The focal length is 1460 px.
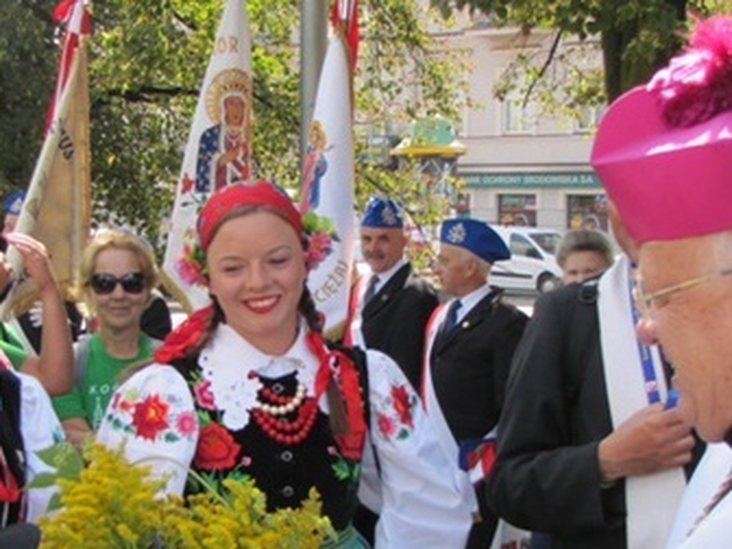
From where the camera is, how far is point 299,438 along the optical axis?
3.71 m

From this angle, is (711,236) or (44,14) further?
(44,14)

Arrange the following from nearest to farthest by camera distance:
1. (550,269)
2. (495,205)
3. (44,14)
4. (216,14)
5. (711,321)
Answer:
1. (711,321)
2. (216,14)
3. (44,14)
4. (550,269)
5. (495,205)

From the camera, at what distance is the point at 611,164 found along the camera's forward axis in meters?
2.08

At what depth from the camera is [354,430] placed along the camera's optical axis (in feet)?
12.5

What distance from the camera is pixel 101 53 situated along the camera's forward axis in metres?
15.8

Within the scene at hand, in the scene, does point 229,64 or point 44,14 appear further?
point 44,14

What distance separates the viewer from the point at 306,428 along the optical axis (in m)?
3.73

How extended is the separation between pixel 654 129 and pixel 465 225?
593cm

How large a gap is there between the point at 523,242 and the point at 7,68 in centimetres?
1792

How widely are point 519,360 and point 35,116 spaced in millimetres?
13527

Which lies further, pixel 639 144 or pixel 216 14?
pixel 216 14

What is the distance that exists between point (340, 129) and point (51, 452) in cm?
561

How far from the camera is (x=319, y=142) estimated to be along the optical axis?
304 inches

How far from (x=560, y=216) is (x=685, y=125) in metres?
45.3

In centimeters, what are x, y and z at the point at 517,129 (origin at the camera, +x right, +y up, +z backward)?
(470, 450, -4653)

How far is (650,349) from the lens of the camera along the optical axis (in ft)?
12.3

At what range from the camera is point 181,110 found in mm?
17100

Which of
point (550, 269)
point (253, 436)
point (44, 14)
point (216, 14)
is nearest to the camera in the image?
point (253, 436)

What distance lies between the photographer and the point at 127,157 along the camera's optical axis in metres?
16.6

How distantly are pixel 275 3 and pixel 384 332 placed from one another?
5542 mm

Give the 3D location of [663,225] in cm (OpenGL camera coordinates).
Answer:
(39, 6, -196)

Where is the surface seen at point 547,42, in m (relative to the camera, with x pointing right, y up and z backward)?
(3.40, 4.35, -28.20)
